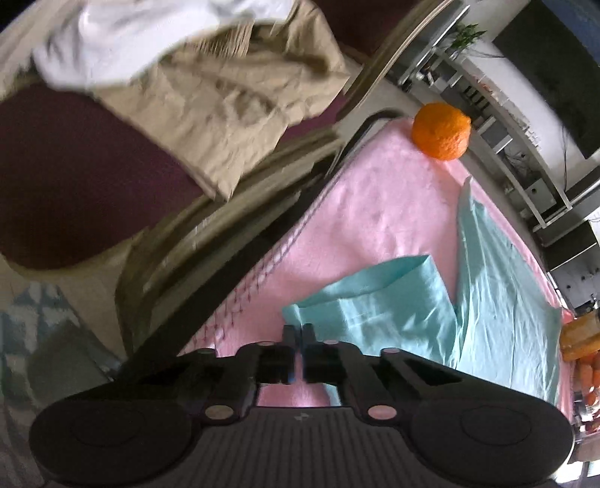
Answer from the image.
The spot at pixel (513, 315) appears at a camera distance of 0.30 m.
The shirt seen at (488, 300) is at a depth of 0.28 m.
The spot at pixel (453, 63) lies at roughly 1.37 m from the camera.
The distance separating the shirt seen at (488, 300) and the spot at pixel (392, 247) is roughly 0.15 m.
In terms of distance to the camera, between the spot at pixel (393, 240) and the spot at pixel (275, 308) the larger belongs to the spot at pixel (393, 240).
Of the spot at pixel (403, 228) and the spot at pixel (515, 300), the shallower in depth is the spot at pixel (403, 228).
